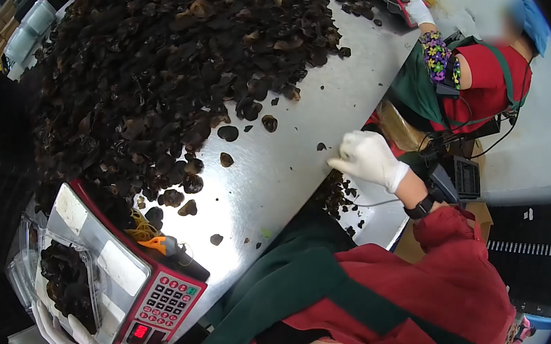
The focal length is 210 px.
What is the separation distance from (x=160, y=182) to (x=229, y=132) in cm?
15.3

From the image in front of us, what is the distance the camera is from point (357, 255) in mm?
259

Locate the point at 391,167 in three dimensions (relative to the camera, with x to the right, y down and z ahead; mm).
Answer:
(197, -9, 321)

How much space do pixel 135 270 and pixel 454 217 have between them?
19.74 inches

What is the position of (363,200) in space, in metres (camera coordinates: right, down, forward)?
(0.582, 0.185, 1.303)

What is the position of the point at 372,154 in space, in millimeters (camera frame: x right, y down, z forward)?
(162, -31, 330)

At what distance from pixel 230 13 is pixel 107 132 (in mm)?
327

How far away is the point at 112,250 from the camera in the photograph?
22.1 centimetres

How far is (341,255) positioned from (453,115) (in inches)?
25.87

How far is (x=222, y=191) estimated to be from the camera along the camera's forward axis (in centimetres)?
37.0

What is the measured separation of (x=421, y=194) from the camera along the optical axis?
297 millimetres

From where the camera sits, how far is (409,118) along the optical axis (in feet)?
2.372

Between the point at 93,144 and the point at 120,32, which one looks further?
the point at 93,144

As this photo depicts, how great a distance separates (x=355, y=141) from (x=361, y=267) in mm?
216

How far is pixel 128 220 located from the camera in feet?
1.041

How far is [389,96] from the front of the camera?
0.723 meters

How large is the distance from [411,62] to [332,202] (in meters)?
0.894

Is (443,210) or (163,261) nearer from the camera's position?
(443,210)

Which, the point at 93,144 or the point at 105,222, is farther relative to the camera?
the point at 93,144

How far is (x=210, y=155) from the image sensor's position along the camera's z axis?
375 mm

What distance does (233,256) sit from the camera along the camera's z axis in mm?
356
